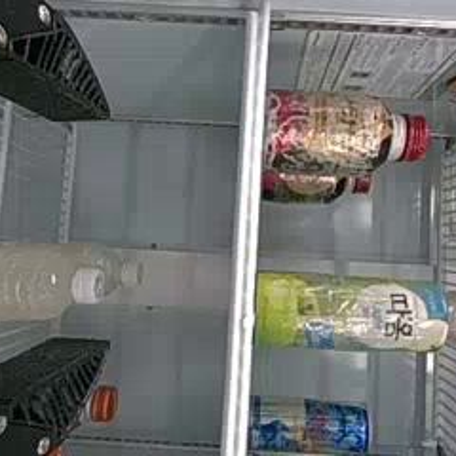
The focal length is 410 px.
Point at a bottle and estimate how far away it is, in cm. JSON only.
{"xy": [329, 312], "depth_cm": 30.0}
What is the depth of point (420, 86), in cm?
43.8
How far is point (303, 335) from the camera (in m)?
0.302
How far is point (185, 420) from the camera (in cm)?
62.6
